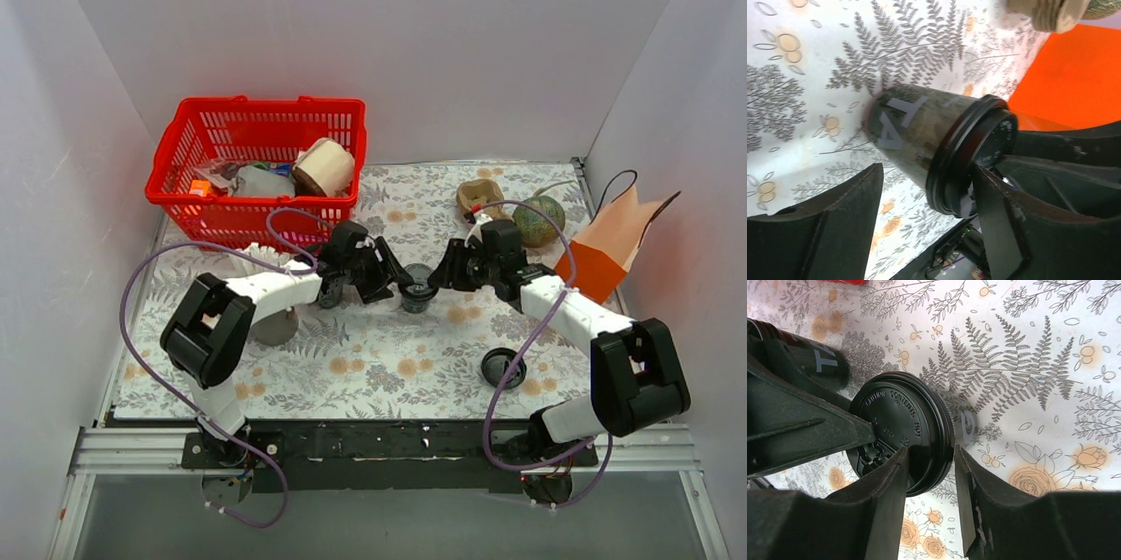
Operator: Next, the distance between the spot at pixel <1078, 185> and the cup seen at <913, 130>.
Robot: Close to 12.1 cm.
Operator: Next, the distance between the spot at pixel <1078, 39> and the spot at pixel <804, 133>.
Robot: Close to 46.6 cm.
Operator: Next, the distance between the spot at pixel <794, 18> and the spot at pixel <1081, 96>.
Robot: Close to 39.3 cm.
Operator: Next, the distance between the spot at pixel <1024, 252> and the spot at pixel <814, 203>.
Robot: Close to 7.3 cm.
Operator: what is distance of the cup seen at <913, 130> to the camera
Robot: It's roughly 15.7 cm from the lens.
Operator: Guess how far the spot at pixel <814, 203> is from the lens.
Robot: Somewhere near 8.2 cm.
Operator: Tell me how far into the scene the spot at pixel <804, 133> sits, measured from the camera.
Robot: It's about 15.8 cm away.
